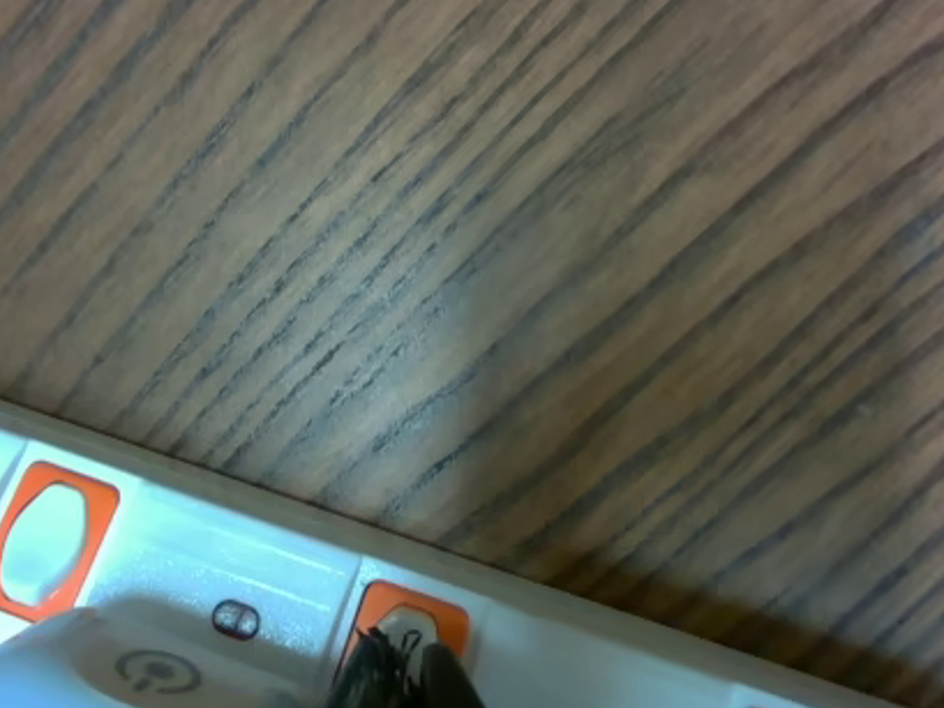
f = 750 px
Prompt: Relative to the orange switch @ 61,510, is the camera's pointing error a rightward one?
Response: Yes.

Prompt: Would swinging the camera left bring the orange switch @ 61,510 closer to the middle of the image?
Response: Yes.

